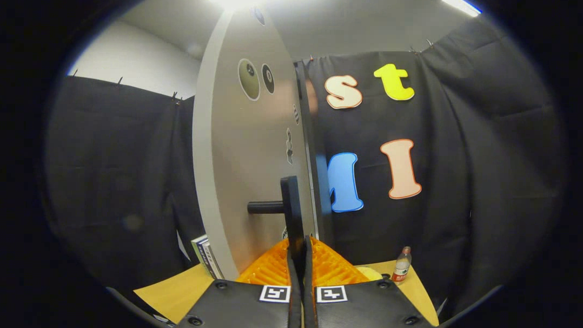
Say which is nearer to the lens: the spot at pixel (x=165, y=211) or the spot at pixel (x=440, y=136).
The spot at pixel (x=440, y=136) sits closer.
Compute the norm of the vector from the spot at pixel (x=165, y=211) to the spot at pixel (x=434, y=126). Answer in cm.
Around 159.4 centimetres, point to point.
Let me check the distance from the spot at pixel (x=385, y=243) to the spot at pixel (x=423, y=276). Answer in cm.
My estimate is 47.3 centimetres.
At what distance from the camera does the spot at pixel (x=354, y=217) appear? Answer in cm.
About 82.1 centimetres.
